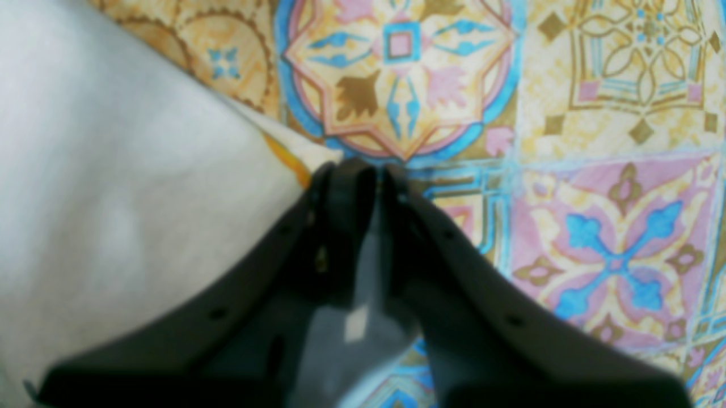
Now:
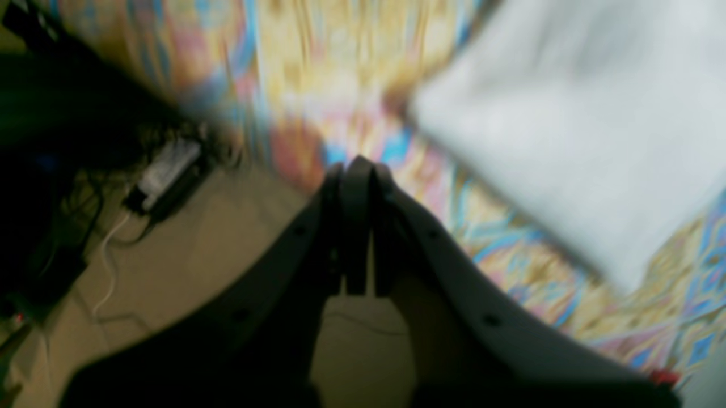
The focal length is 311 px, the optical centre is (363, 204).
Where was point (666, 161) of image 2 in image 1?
out of view
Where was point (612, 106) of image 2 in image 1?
out of view
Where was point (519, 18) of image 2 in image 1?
out of view
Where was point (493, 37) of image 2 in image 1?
out of view
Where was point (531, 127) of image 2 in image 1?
out of view
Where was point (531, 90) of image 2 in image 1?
out of view
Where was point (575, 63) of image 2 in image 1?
out of view
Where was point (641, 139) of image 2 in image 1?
out of view
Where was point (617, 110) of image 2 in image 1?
out of view
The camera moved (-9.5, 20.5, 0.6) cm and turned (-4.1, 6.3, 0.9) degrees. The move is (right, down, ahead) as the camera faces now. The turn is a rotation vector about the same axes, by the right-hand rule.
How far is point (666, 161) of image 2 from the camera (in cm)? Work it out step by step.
Same point in image 1: out of view, so can't triangulate
Depth by eye ≈ 18.0 cm
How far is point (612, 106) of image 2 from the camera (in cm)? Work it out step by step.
Same point in image 1: out of view, so can't triangulate
Depth by eye ≈ 16.8 cm
